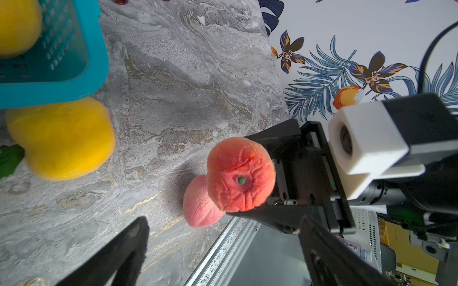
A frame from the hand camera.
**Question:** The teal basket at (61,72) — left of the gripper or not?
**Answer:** Yes

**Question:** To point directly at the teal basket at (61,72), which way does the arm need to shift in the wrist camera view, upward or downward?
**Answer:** Up

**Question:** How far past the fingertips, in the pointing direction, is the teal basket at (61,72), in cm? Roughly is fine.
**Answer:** 11cm

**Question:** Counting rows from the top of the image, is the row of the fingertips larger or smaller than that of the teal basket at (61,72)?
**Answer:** Larger

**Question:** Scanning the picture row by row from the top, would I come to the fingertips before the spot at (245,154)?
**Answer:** No

